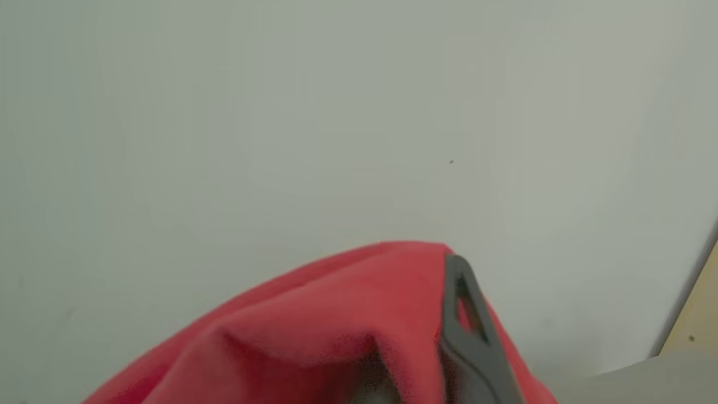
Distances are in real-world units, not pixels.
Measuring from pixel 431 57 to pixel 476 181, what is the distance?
0.526 ft

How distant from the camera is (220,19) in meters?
0.41

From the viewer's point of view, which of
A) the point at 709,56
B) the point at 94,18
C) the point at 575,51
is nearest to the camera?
the point at 94,18

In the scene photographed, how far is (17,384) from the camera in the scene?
0.46 metres

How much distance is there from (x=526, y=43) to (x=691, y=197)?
487 millimetres

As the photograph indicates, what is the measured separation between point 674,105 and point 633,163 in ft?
0.34

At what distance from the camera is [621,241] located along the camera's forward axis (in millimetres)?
739

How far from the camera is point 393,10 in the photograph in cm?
45.3

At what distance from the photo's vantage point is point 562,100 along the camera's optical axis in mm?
572

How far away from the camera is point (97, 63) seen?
1.273ft

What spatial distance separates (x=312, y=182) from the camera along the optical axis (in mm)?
490

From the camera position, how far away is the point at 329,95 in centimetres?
46.2

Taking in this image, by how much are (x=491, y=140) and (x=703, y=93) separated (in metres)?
0.40

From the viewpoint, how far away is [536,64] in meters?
0.54

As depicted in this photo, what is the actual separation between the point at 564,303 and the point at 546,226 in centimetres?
18.2

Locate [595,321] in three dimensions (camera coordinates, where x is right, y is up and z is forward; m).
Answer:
(0.426, -0.217, 0.805)

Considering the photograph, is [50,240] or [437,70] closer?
[50,240]

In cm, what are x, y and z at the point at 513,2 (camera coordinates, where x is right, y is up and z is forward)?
(16.0, 20.9, 49.6)

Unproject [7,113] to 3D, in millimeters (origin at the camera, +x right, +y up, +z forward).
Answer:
(-245, 61, 379)

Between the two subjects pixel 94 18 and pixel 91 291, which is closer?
pixel 94 18

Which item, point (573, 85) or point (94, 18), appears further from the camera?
point (573, 85)

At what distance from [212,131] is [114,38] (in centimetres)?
9.4

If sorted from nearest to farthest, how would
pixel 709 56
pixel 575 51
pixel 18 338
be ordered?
pixel 18 338, pixel 575 51, pixel 709 56
